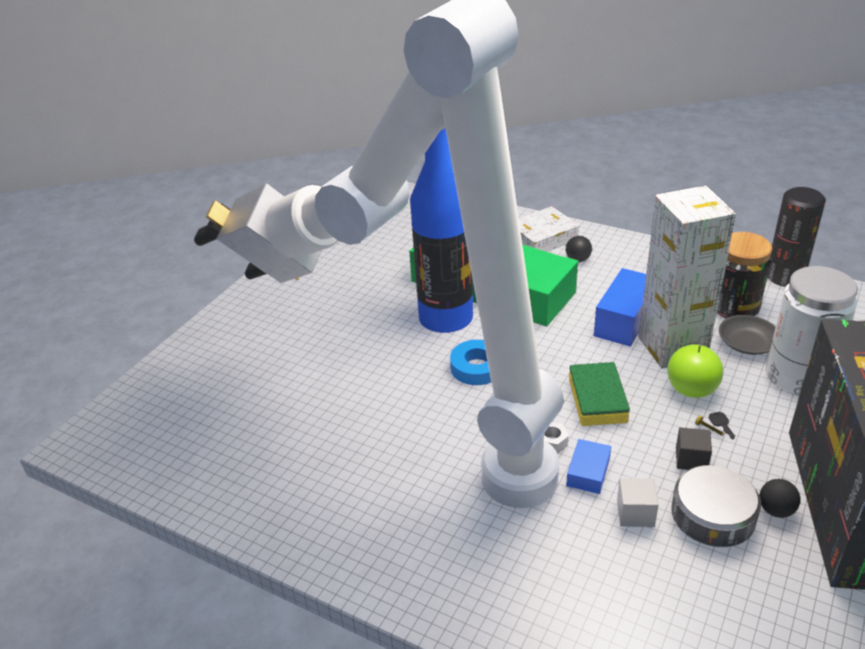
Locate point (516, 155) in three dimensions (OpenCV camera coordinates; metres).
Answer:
(0.334, -0.672, 3.379)

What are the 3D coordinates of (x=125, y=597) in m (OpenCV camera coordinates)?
(-0.662, 0.588, 1.836)

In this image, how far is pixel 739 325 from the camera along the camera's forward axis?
3.673 ft

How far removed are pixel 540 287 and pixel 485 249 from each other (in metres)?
0.394

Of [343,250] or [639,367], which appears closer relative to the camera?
[639,367]

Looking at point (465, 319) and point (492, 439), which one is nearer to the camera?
point (492, 439)

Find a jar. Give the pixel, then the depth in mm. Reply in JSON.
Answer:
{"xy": [803, 319], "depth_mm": 955}

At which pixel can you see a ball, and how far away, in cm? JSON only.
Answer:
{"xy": [780, 498], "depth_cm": 85.7}

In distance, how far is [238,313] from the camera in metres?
1.211

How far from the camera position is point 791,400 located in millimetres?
1014

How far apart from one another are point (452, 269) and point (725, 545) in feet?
1.517

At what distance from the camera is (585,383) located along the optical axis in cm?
102.2

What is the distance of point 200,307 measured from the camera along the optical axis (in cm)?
266.9

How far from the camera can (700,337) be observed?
105.5cm

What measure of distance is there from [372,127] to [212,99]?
63.4cm

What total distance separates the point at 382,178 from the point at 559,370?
0.417 metres

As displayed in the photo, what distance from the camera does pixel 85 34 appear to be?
10.027 feet

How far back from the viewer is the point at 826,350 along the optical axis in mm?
852

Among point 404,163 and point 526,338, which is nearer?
point 404,163
